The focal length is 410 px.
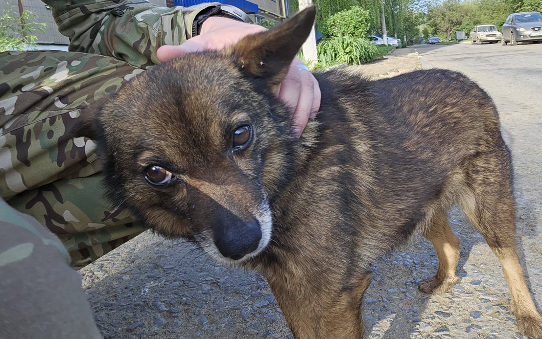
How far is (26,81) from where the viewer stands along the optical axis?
87.6 inches

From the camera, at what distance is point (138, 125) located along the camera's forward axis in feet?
5.60

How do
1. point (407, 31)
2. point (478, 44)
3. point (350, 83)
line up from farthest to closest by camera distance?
point (407, 31)
point (478, 44)
point (350, 83)

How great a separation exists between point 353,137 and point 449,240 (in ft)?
4.37

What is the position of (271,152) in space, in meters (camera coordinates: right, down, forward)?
(0.00, -0.08, 1.84)

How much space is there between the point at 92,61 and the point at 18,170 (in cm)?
74

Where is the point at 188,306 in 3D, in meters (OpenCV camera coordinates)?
(-0.58, 0.96, 2.87)

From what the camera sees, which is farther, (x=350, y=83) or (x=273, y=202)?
(x=350, y=83)

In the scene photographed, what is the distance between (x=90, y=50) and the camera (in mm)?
3088

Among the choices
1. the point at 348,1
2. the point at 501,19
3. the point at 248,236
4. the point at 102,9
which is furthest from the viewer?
the point at 501,19

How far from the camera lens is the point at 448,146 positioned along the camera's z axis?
2.44m

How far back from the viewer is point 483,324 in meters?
2.43

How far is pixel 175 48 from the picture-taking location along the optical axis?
2084 millimetres

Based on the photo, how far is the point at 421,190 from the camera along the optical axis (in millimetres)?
2339

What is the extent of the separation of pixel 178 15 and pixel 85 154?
1031 mm

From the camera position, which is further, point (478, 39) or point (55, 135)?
point (478, 39)

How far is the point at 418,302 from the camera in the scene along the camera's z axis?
2.73m

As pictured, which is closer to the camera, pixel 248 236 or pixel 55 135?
pixel 248 236

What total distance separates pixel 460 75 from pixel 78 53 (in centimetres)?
247

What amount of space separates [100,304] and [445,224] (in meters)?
2.56

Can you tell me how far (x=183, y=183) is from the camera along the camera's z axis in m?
1.69

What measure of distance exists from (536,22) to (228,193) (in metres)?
27.1

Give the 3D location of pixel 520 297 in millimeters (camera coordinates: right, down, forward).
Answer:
(1487, 763, 2459)
